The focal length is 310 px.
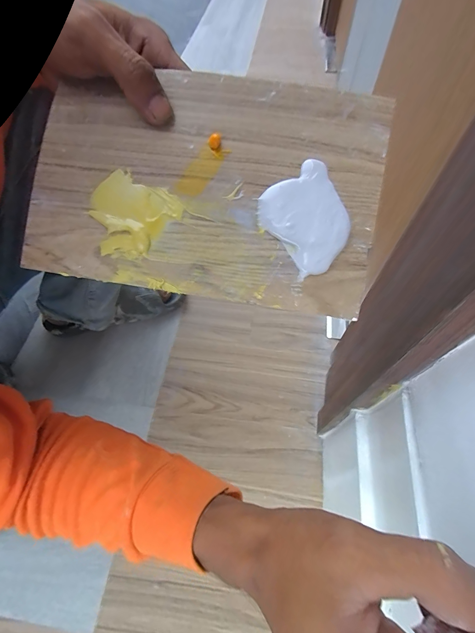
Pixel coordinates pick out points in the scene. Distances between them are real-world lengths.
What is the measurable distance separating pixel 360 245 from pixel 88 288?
47.3 cm

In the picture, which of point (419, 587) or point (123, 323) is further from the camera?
point (123, 323)

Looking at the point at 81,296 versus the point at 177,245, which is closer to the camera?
the point at 177,245

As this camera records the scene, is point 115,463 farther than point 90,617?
No

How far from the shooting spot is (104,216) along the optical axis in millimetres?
216

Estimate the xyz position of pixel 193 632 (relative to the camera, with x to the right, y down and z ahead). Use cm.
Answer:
(-5.9, 42.6, 41.3)

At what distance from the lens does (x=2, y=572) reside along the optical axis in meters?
0.446

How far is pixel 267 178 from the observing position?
21.0 centimetres

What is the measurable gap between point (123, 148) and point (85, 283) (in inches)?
14.34

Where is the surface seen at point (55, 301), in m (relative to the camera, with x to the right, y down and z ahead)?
(-0.329, -0.027, 0.555)

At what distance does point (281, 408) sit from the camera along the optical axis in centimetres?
56.7

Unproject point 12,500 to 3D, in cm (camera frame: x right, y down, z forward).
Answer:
(-17.9, 14.6, 24.4)

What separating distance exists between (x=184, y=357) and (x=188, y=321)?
0.086m

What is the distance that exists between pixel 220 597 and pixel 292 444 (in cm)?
23.3

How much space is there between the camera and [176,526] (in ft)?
0.651

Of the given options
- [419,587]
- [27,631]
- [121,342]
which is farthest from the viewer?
[121,342]

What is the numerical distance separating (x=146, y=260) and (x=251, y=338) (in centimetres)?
44.2

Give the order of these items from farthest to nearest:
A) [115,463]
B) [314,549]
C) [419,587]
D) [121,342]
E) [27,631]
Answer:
[121,342] → [27,631] → [115,463] → [314,549] → [419,587]

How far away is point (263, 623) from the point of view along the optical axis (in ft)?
1.359

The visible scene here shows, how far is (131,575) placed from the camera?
0.448 m

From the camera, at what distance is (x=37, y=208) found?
0.729 feet

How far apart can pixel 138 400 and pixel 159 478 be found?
0.364 metres

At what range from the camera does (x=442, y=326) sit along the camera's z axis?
194mm
